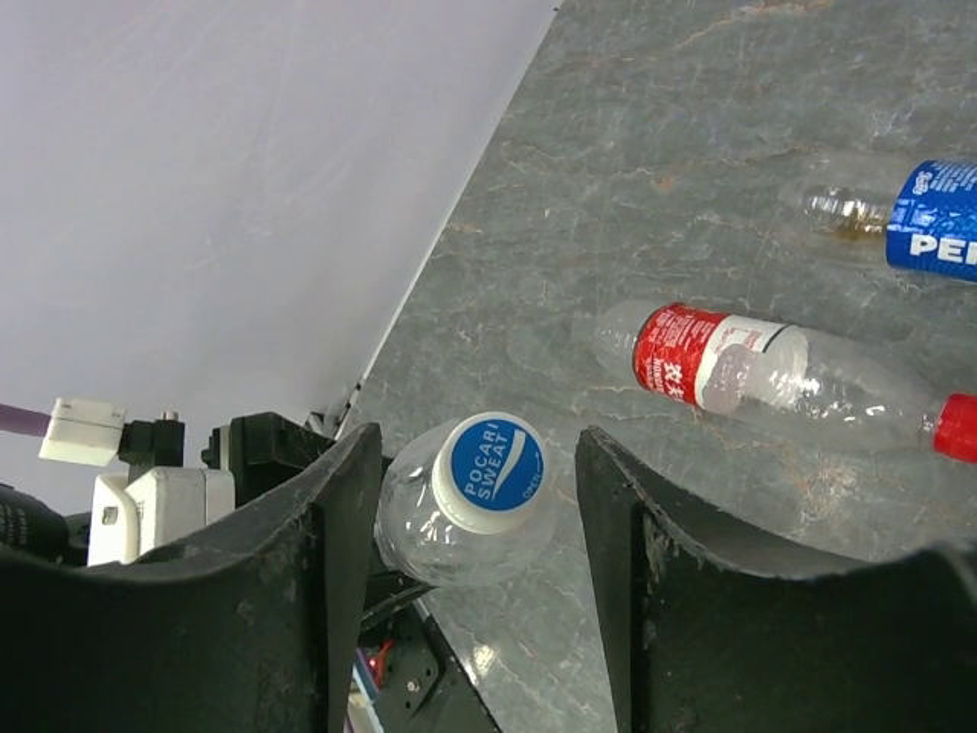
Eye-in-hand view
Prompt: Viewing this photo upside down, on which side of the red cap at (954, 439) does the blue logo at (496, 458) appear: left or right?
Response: Right

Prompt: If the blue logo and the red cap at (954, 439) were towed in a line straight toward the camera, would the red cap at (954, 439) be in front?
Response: No

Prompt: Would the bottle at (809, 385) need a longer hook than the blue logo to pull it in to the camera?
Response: Yes

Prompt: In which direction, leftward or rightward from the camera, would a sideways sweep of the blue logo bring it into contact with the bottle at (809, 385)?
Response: Rightward

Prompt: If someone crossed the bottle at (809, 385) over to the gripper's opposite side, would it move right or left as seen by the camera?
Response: Left

